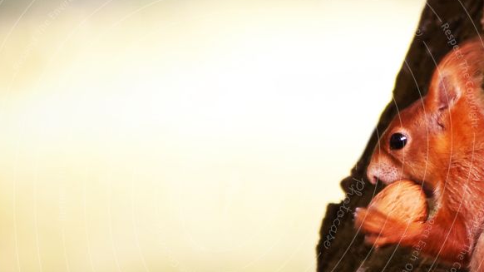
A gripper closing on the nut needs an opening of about 3.2 cm.
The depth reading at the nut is 64.5 cm.
